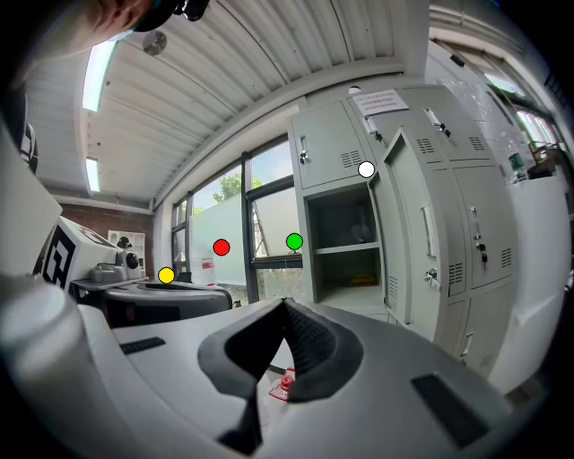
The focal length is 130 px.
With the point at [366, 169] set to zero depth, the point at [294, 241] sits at 103 centimetres.
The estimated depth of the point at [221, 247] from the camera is 192 centimetres.
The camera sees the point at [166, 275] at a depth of 249 centimetres.
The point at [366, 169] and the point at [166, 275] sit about 393 centimetres from each other.
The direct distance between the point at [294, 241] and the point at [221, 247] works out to 118 centimetres.
